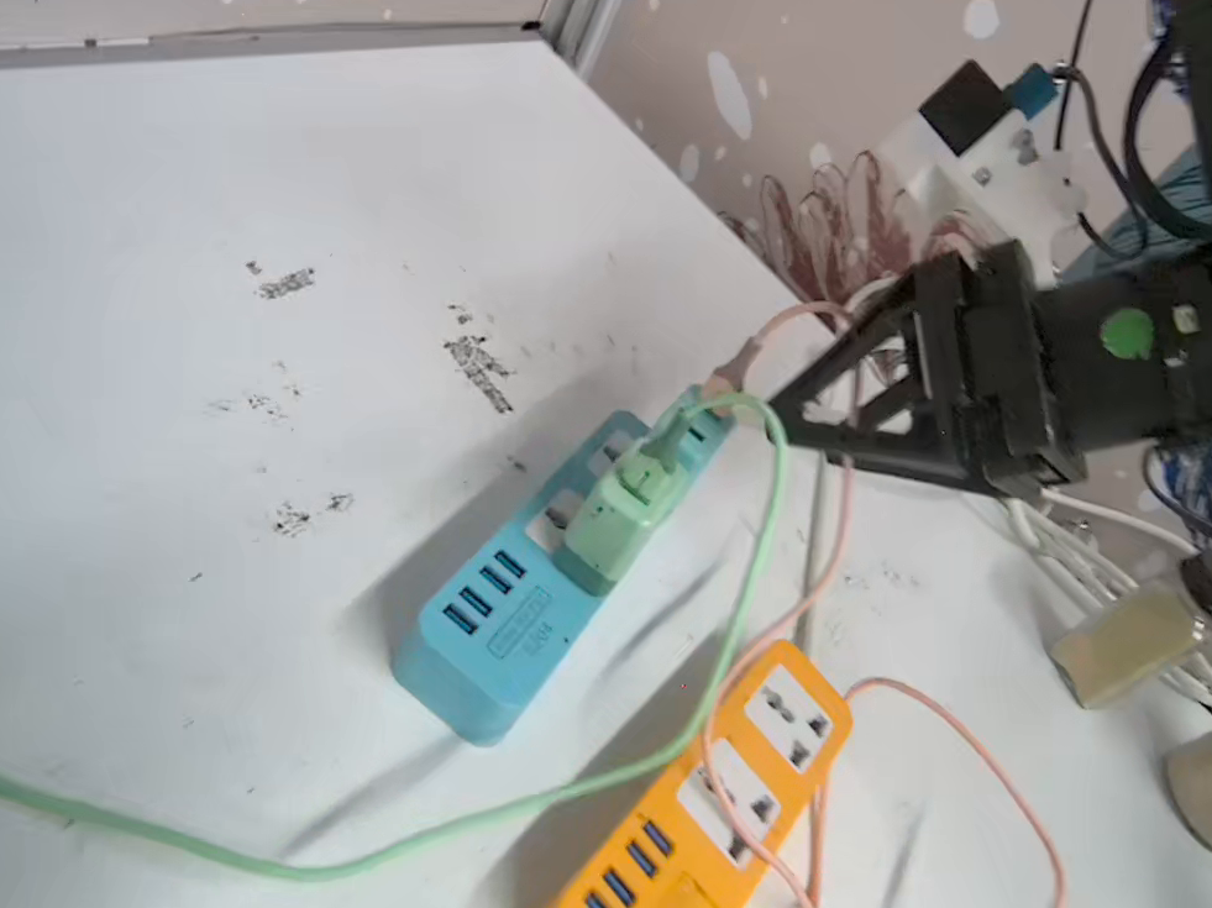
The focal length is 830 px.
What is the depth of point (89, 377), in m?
0.306
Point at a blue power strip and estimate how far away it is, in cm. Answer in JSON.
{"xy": [494, 634], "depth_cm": 29.5}
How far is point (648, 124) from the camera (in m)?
0.719
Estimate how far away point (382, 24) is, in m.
0.574
